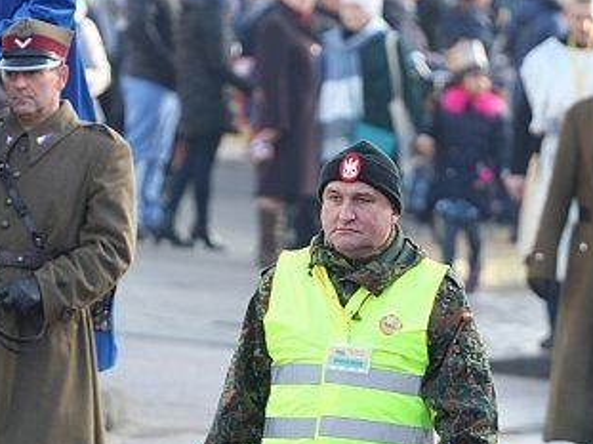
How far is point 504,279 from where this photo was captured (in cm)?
4551

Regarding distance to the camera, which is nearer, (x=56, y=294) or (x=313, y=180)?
(x=56, y=294)

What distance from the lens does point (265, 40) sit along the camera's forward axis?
42068mm

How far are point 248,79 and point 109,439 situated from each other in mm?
16446

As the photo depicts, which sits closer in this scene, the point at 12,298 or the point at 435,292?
the point at 435,292

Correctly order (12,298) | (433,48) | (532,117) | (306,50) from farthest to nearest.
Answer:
1. (433,48)
2. (306,50)
3. (532,117)
4. (12,298)

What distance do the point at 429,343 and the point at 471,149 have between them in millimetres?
26827

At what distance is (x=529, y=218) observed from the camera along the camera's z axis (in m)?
36.0

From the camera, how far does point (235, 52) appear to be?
158 ft

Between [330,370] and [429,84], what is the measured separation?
30.5 metres

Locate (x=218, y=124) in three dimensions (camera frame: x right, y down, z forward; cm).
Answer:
(-55, -68, 4419)

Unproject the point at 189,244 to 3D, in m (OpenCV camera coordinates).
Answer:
(-0.77, 0.16, 45.34)

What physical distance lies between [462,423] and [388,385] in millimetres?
247

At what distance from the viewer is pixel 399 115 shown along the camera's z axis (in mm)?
41855

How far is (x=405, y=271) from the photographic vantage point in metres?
15.5

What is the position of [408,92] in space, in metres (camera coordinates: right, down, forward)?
(0.75, -0.86, 41.86)

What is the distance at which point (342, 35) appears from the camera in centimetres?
4185

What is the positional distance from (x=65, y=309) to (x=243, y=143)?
41.8m

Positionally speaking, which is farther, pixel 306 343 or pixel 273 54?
pixel 273 54

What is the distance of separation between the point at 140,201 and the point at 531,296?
2852 millimetres

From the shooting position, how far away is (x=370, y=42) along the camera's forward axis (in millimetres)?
41449

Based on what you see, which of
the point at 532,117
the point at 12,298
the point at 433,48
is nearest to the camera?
the point at 12,298

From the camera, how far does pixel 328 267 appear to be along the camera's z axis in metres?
15.6
